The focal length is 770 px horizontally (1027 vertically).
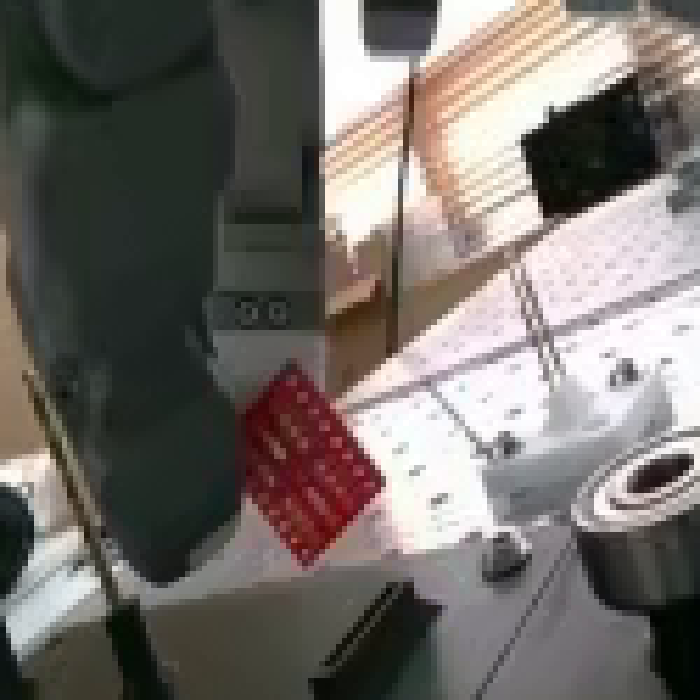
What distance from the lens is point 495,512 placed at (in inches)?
7.36

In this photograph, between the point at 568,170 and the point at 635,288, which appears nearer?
the point at 635,288

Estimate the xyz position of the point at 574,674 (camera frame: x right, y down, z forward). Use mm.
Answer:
(30, 33, 104)

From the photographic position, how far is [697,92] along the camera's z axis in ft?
7.728

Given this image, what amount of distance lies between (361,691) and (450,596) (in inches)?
1.02

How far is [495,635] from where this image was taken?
123 mm

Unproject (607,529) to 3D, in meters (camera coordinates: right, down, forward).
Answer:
(0.030, 0.016, 0.090)

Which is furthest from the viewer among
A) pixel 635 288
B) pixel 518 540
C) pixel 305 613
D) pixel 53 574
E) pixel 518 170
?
pixel 518 170

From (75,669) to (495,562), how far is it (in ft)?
0.442

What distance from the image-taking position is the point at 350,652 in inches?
4.96

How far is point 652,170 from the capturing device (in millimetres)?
2412

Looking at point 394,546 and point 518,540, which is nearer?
point 518,540

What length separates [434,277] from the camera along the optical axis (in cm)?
311.5

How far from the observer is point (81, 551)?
0.911 m

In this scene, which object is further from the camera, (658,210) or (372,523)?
(658,210)

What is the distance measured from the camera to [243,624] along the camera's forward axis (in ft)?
0.606

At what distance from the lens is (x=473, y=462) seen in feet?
0.756

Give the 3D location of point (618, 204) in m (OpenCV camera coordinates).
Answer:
(0.240, -0.098, 0.670)

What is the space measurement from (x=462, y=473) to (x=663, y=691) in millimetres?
135

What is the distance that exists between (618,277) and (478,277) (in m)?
2.625

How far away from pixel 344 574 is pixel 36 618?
2.047ft

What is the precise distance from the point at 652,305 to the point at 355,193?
328.8 cm

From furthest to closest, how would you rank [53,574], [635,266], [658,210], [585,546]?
[53,574] → [658,210] → [635,266] → [585,546]
